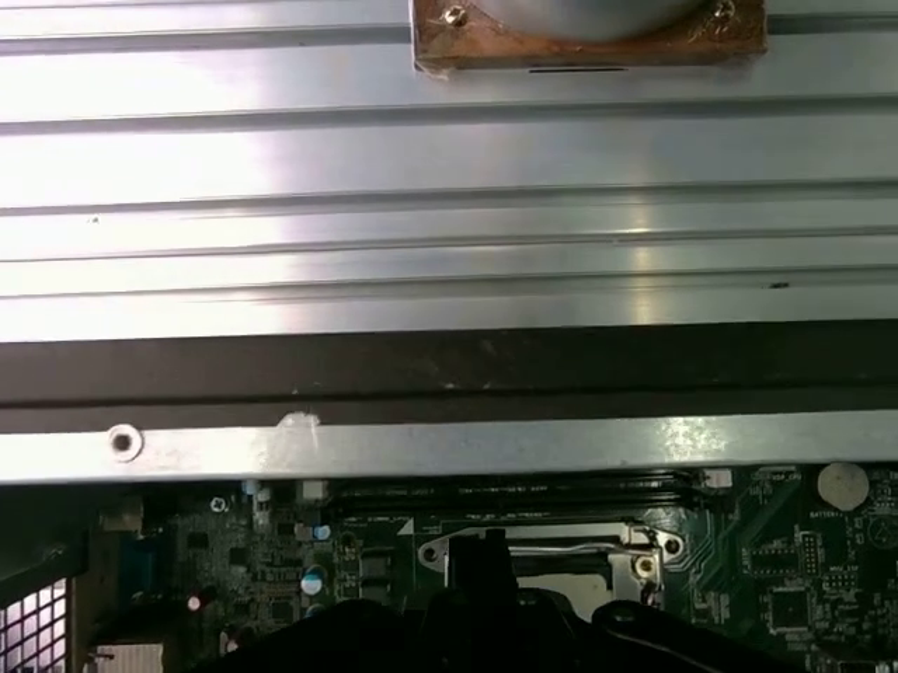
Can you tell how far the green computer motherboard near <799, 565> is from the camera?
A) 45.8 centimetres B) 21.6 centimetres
B) 21.6 centimetres
